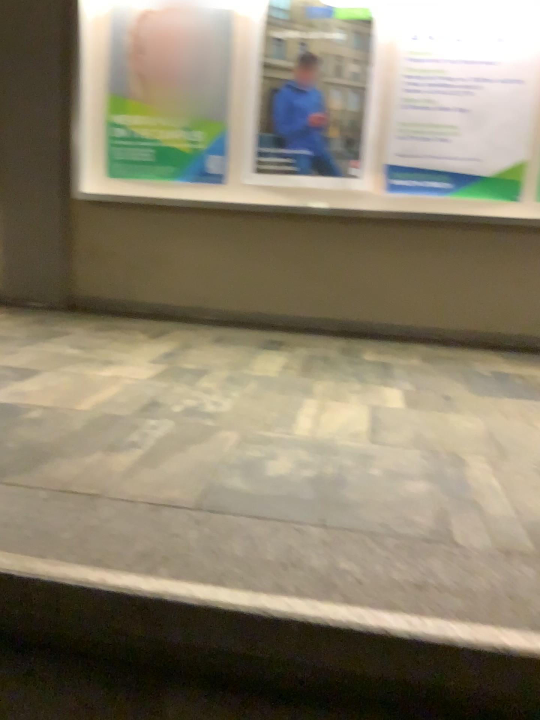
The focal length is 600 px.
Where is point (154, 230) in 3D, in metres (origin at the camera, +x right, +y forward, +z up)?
(-0.79, 4.18, 0.84)

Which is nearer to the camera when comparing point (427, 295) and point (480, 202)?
point (480, 202)

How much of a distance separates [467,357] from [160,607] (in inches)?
108

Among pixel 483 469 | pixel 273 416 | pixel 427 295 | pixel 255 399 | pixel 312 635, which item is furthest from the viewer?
pixel 427 295

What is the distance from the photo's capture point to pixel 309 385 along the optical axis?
2.59 meters

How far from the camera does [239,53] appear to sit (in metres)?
3.84

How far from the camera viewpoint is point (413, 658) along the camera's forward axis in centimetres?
98

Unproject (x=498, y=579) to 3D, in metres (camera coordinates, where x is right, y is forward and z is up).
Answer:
(0.43, 1.14, -0.43)

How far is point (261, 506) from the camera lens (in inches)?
55.6

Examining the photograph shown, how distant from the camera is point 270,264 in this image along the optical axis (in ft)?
13.4

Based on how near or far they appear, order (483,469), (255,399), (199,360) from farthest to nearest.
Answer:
1. (199,360)
2. (255,399)
3. (483,469)

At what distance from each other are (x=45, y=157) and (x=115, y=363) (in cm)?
216

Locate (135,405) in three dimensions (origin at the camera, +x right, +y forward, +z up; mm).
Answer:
(-464, 2094, -183)

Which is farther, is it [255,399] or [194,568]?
[255,399]

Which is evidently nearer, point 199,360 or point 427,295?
point 199,360

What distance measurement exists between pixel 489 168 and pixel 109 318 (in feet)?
8.50

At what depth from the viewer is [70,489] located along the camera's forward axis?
54.8 inches

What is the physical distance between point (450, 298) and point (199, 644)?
3.22 meters

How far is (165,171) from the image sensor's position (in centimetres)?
409

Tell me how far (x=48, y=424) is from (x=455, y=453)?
4.09 ft

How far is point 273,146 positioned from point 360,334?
4.42ft

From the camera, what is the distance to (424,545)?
1.26 metres

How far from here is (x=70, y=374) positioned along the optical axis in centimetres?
241
